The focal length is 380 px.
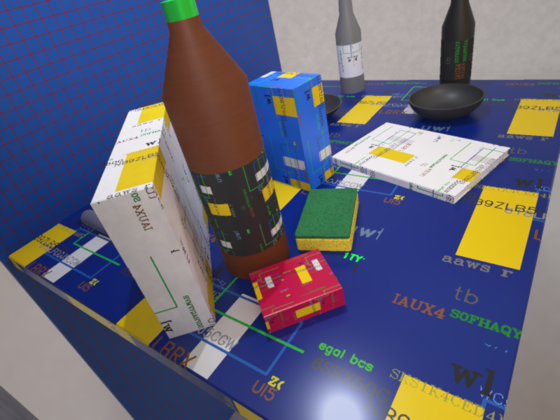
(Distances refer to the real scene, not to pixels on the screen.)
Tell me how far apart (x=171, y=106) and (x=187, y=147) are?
0.04 m

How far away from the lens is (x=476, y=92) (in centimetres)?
73.1

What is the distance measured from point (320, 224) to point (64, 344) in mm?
1701

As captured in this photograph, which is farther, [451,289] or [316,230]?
[316,230]

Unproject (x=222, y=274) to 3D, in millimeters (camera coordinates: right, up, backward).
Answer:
(-76, -84, -495)

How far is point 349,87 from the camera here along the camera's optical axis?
0.93 meters

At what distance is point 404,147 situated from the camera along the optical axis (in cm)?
64.4

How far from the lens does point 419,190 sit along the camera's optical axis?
0.55 meters

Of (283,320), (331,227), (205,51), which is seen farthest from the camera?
(331,227)

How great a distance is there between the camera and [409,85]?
0.91 meters

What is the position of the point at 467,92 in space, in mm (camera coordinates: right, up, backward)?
(372, 234, -750)

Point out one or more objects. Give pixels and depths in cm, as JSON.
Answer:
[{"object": "bottle", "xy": [221, 143], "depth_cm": 37.0}, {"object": "book", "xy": [422, 160], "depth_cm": 59.8}, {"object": "bowl", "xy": [446, 101], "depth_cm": 77.3}, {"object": "sponge", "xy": [327, 220], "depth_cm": 49.8}]

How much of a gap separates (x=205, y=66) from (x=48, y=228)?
1.709 ft

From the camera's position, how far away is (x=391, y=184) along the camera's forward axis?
584 millimetres

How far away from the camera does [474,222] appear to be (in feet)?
1.57

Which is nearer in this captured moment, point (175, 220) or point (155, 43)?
point (175, 220)

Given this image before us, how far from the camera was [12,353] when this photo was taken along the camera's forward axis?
172.9 cm

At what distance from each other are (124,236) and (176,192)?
94mm
